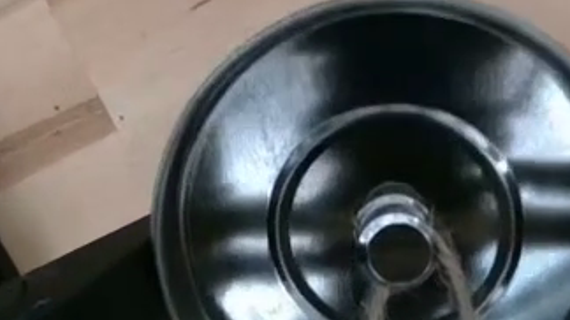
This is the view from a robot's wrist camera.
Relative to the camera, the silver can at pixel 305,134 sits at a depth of 0.09 m.
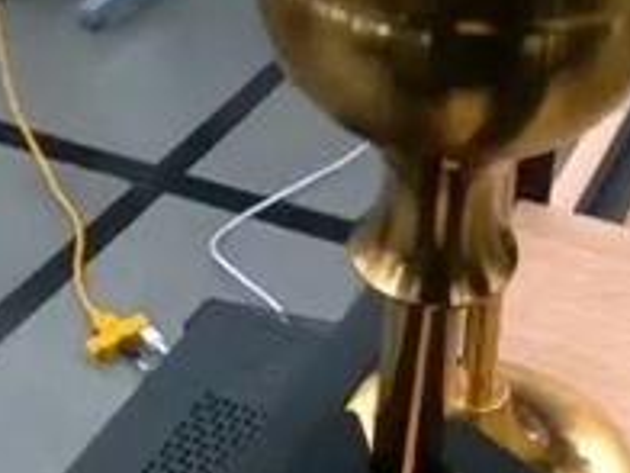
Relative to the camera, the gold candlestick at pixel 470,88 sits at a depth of 0.07 m.
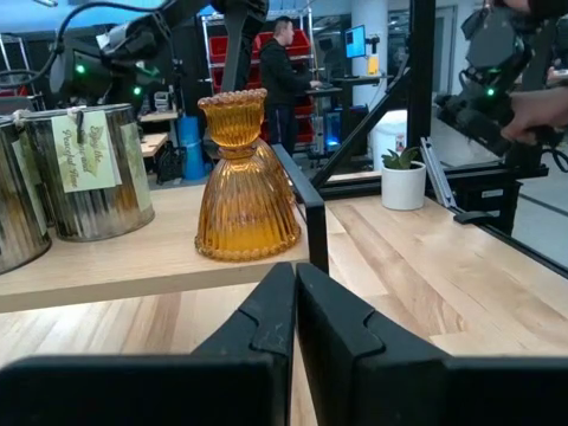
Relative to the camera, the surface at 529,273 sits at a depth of 0.47 m.
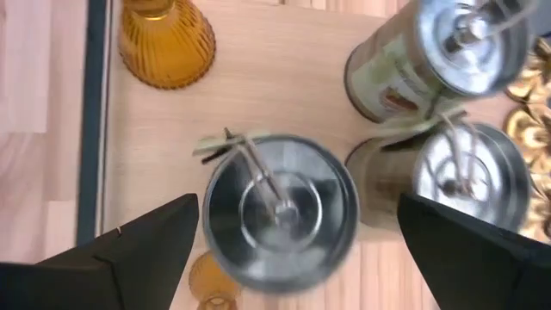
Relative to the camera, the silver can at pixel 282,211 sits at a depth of 0.13 m.
